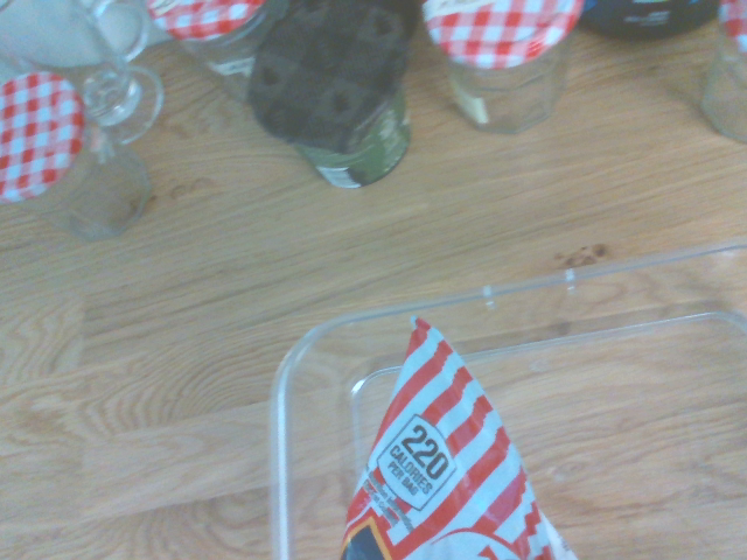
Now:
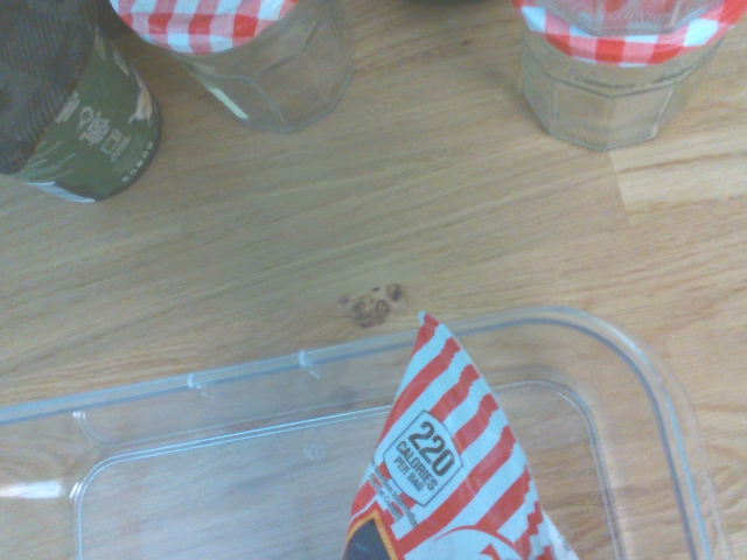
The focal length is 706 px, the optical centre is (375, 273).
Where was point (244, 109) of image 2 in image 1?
[488, 115]
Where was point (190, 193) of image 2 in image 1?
[433, 179]
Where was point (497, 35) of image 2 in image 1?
[677, 62]
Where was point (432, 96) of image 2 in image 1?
[625, 107]
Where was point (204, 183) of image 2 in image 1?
[444, 172]
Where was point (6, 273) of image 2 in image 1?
[292, 238]
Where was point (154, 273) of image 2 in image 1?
[407, 238]
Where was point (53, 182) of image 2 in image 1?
[346, 168]
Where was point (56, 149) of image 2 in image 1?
[362, 140]
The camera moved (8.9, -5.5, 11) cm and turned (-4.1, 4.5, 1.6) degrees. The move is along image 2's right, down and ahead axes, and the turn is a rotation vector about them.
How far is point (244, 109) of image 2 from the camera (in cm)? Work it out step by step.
Match in image 1: (488, 115)
Lens distortion: small
Corrected for the turn = (488, 115) rotated by (4.1, -4.5, -1.6) degrees = (428, 60)
Parallax in x = 428 - 244 = 184 px
Pixels from centre = 428 - 375 = 53 px
Depth = (focal length · move right - pixels from centre · move ahead) / parallax = (706 · 8.9 - 53 · 11) / 184 = (6283.4 - 583) / 184 = 5700.4 / 184 = 31.0 cm
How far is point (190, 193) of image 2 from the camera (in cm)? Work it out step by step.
Match in image 1: (433, 179)
Lens distortion: small
Corrected for the turn = (433, 179) rotated by (4.1, -4.5, -1.6) degrees = (374, 127)
Parallax in x = 374 - 190 = 184 px
Pixels from centre = 374 - 375 = -1 px
Depth = (focal length · move right - pixels from centre · move ahead) / parallax = (706 · 8.9 - (-1) · 11) / 184 = (6283.4 - (-11)) / 184 = 6294.4 / 184 = 34.2 cm
